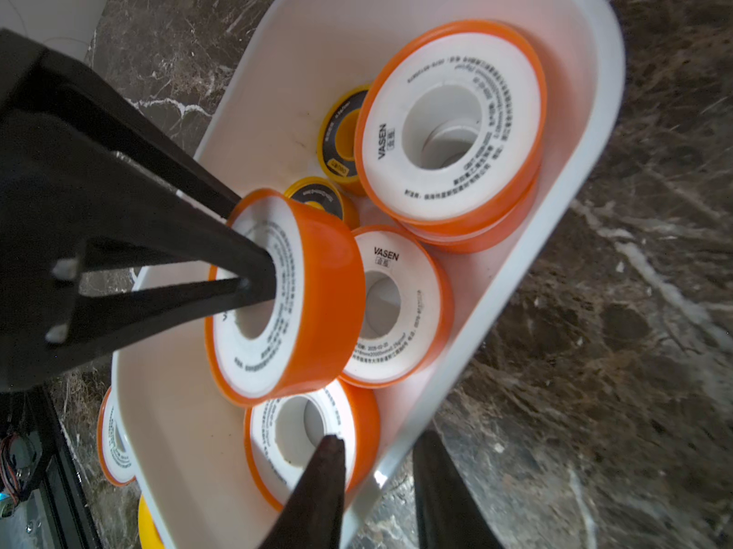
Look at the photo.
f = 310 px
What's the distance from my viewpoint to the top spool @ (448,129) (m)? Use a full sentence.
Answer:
The top spool @ (448,129) sits 0.125 m from the camera.
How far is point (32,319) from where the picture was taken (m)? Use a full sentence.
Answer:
From where the picture was taken, point (32,319) is about 0.078 m away.
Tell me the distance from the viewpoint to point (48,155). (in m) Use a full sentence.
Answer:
The depth at point (48,155) is 0.064 m.
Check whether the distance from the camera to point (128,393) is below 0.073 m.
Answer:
No
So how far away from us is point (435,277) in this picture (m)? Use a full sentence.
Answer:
The estimated depth of point (435,277) from the camera is 0.132 m.
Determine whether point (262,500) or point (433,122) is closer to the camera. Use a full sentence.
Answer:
From the camera's viewpoint, the closer of point (262,500) and point (433,122) is point (433,122).
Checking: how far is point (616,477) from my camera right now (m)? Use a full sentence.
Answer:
The range from the camera to point (616,477) is 0.115 m.
